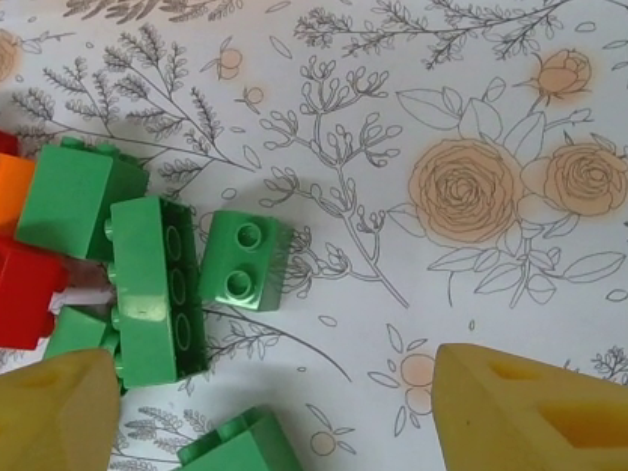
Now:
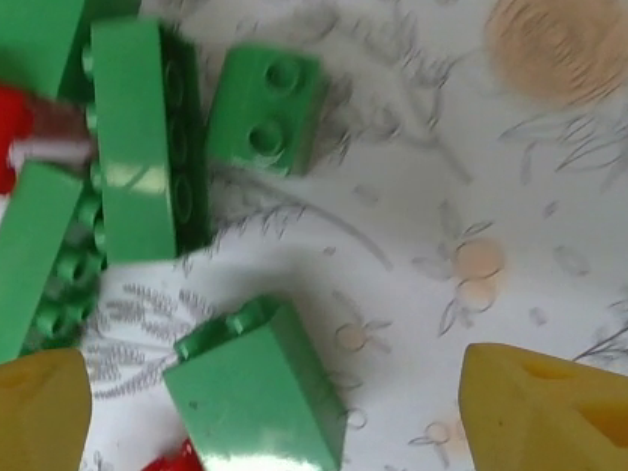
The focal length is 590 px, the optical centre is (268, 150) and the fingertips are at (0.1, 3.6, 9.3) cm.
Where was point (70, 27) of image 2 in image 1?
[95, 205]
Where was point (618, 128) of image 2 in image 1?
[515, 257]
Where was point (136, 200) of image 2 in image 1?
[145, 332]
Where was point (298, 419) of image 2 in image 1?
out of view
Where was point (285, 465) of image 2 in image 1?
out of view
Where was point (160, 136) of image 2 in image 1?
[163, 283]
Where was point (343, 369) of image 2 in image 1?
out of view
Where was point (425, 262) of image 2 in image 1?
[378, 374]
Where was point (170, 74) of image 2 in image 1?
[170, 234]
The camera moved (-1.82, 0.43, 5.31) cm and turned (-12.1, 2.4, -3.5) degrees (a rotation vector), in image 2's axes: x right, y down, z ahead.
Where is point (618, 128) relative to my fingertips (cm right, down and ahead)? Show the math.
Match in image 1: (515, 257)
Lens distortion: small
Without the rotation = (515, 257) rotated by (12.1, -2.4, 3.5) degrees = (479, 144)
Disparity in x = 479 - 618 = -139 px
Pixels from centre = 479 - 268 = 211 px
Depth = (focal length · move right - pixels from centre · move ahead) / disparity = (590 · (-1.82) - 211 · 5.31) / (-139) = (-1073.8 - 1120.41) / (-139) = -2194.21 / (-139) = 15.8 cm
Right of the camera = (x - centre x) · depth / focal length = (618 - 268) · 15.8 / 590 = 9.4 cm
Down from the camera = (y - centre y) · depth / focal length = (128 - 150) · 15.8 / 590 = -0.6 cm
From the fingertips = (right, down, depth) - fingertips = (9.4, -0.6, 15.8) - (0.1, 3.6, 9.3) = (9.3, -4.2, 6.5) cm
Would closing now pinch that exact spot? no
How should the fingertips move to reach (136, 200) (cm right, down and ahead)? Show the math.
Match in image 1: (145, 332)
Lens distortion: small
Without the rotation = (145, 332) rotated by (12.1, -2.4, 3.5) degrees = (117, 195)
Disparity in x = 117 - 136 = -19 px
Pixels from centre = 117 - 268 = -151 px
Depth = (focal length · move right - pixels from centre · move ahead) / disparity = (590 · (-1.82) - (-151) · 5.31) / (-19) = (-1073.8 - (-801.81)) / (-19) = -271.99 / (-19) = 14.3 cm
Right of the camera = (x - centre x) · depth / focal length = (136 - 268) · 14.3 / 590 = -3.2 cm
Down from the camera = (y - centre y) · depth / focal length = (200 - 150) · 14.3 / 590 = 1.2 cm
From the fingertips = (right, down, depth) - fingertips = (-3.2, 1.2, 14.3) - (0.1, 3.6, 9.3) = (-3.3, -2.4, 5.0) cm
Would closing now pinch that exact spot? no
